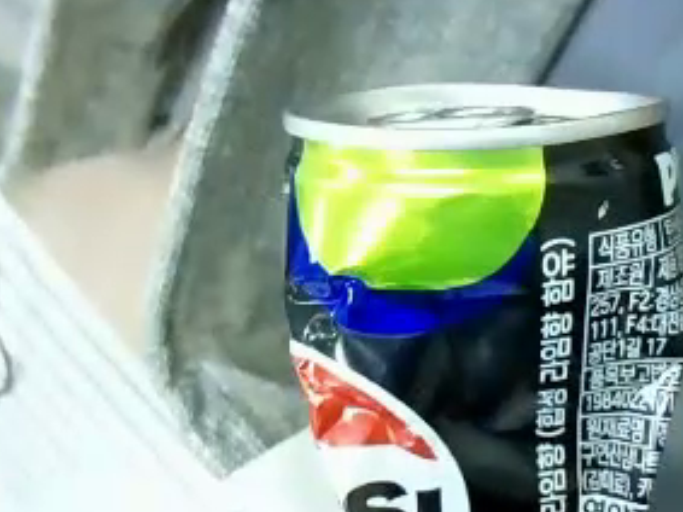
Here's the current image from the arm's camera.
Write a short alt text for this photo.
A dented black soda can with Korean text stands in front of a blurry grey background.

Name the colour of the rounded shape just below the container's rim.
Lime green

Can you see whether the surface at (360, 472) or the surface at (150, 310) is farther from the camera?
surface at (150, 310)

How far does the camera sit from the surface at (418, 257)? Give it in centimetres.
9.2

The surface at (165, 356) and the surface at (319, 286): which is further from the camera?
surface at (165, 356)

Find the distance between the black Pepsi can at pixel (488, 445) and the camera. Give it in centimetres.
9.7

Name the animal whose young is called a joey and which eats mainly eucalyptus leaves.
Koala

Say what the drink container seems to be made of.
It seems to be made of thin metal, probably aluminium.

